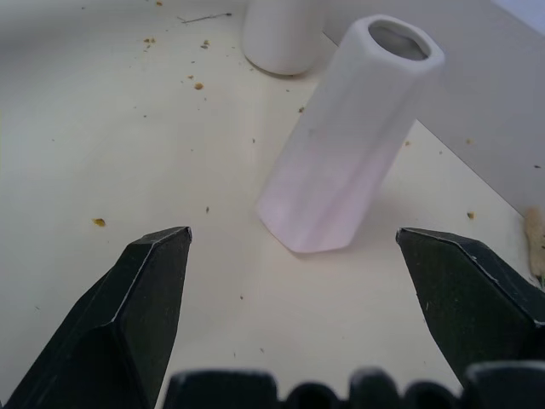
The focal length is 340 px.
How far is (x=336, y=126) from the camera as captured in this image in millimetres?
167

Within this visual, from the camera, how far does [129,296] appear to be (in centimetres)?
6.3

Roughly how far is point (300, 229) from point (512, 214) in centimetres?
25.1

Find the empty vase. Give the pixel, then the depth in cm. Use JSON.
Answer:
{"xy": [349, 145], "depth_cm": 16.9}

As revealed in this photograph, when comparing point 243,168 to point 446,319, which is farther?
point 243,168

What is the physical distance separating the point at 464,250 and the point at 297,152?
0.129 metres

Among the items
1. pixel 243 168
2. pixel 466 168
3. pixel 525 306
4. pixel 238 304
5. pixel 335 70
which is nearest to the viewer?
pixel 525 306

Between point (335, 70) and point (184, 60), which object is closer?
point (335, 70)

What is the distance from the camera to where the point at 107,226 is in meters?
0.225

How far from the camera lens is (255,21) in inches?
12.22

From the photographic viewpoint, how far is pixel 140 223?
0.760 ft

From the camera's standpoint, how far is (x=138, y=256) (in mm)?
74

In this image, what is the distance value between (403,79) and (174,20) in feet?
1.039

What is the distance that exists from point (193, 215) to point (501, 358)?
8.20 inches

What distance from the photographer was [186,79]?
32.4cm

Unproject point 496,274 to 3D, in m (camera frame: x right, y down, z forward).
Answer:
(0.046, 0.014, 0.067)

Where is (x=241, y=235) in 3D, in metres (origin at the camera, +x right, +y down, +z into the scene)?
(-0.020, 0.023, 0.246)

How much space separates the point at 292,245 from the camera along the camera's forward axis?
23.5 centimetres
